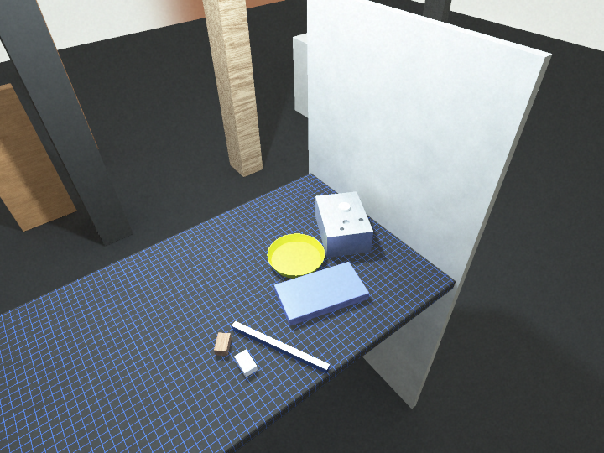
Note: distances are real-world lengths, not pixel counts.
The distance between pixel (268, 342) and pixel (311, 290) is 6 inches.
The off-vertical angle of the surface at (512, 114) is 0 deg.
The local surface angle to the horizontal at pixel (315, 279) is 0 deg.
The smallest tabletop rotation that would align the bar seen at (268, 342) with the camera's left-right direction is 27 deg.
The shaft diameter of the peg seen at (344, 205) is 1 inch.
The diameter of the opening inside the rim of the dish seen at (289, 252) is 6 inches.
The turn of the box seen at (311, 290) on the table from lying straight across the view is 21 deg.
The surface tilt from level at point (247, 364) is 1 deg.
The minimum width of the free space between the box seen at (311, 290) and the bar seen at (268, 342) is 2 inches.
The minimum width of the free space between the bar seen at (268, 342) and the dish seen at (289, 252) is 6 inches.
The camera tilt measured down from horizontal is 43 deg.
